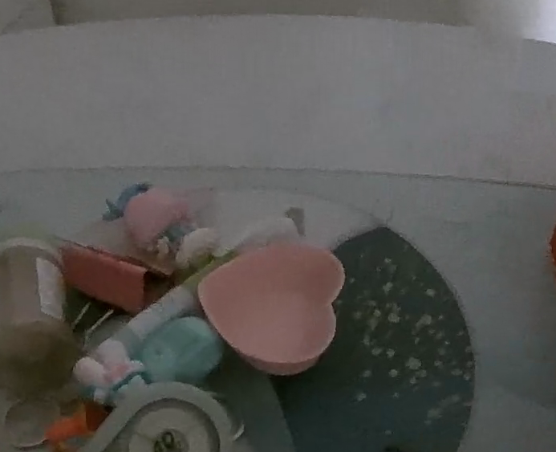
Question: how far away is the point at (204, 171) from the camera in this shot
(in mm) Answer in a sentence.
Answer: The camera is 390 mm from the point at (204, 171).

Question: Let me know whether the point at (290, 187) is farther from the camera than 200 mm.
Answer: yes

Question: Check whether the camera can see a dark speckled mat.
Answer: yes

